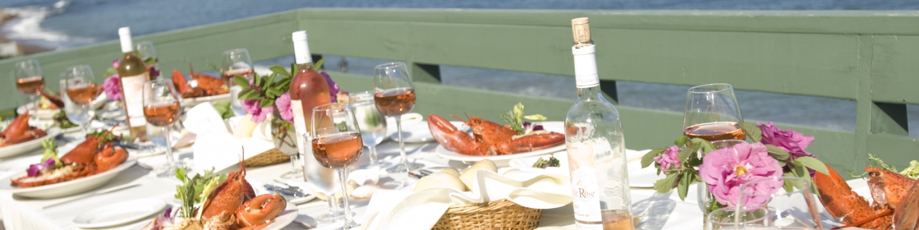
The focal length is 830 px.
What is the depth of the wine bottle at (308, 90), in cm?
172.9
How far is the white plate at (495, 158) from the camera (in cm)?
184.4
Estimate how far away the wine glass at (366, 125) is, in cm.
191.1
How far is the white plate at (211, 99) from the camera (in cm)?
287.1
